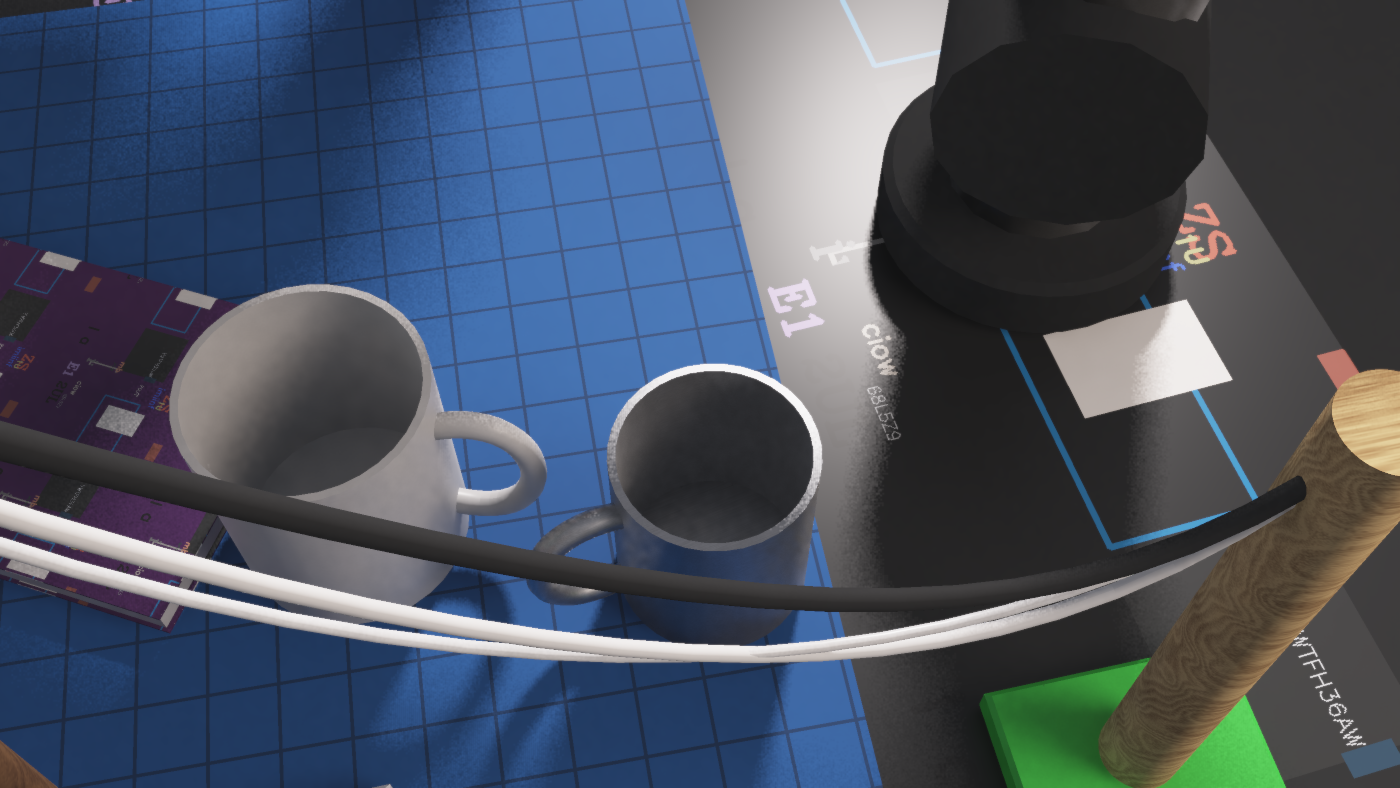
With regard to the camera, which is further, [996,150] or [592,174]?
[592,174]

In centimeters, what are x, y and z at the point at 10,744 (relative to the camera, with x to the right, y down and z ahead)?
(-25.6, 13.0, 54.5)

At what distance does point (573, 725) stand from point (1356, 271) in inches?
60.09

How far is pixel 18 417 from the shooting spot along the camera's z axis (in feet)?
1.98

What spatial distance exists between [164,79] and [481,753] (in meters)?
0.39

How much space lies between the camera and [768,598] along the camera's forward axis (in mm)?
334

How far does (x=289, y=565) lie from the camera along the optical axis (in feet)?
1.73

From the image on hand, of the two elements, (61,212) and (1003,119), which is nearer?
(1003,119)

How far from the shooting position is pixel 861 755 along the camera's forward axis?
0.54 meters

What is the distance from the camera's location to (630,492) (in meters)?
0.56

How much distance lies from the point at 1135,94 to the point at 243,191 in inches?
15.86

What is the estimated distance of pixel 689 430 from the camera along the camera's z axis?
0.56m

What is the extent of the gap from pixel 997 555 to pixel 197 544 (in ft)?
1.04

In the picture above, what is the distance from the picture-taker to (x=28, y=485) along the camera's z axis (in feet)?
1.93

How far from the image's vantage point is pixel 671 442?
56.5cm

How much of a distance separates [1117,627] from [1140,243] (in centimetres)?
16.7

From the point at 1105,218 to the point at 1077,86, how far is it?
0.07 m

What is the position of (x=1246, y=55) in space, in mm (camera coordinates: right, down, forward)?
(739, -458, 1980)

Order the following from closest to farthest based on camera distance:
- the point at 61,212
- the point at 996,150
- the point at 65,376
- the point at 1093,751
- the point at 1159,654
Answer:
the point at 1159,654 < the point at 1093,751 < the point at 996,150 < the point at 65,376 < the point at 61,212

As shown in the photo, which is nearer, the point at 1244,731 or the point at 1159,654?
the point at 1159,654

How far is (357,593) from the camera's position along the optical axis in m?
0.55

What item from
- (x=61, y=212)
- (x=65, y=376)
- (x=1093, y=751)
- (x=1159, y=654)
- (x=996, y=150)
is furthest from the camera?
(x=61, y=212)

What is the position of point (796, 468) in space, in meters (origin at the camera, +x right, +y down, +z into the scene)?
(0.036, 0.028, 0.550)
